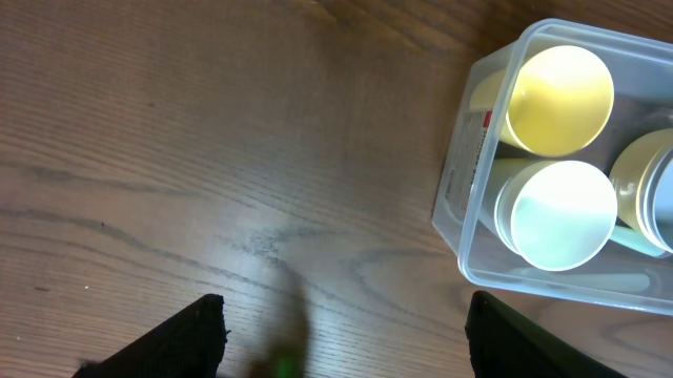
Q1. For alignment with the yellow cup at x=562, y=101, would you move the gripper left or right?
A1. Should be right.

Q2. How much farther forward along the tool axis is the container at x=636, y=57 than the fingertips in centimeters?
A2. 18.0 centimeters ahead.

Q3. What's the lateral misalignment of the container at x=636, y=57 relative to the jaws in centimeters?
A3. Maybe 20.6 centimeters to the right.

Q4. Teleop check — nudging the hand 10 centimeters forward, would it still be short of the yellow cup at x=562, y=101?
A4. yes

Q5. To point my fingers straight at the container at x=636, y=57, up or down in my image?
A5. I'd say up.

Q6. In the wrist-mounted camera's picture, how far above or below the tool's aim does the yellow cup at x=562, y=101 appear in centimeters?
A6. I'd say 1.7 centimeters up.

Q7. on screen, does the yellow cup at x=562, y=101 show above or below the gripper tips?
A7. The yellow cup at x=562, y=101 appears above the gripper tips in the frame.

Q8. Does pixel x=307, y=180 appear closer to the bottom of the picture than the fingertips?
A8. No.

